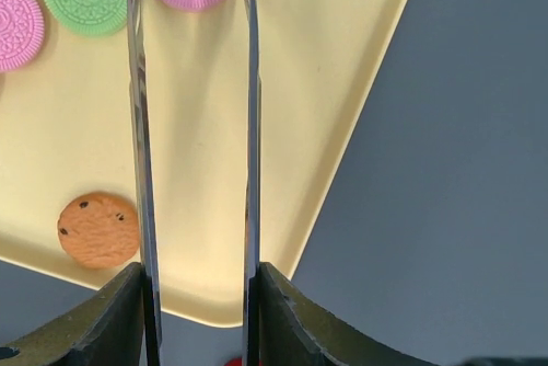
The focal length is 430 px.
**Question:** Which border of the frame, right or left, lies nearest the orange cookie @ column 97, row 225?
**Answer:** Left

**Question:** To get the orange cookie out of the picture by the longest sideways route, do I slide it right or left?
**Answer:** Right

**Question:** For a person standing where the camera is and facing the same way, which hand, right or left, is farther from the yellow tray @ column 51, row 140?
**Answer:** Right

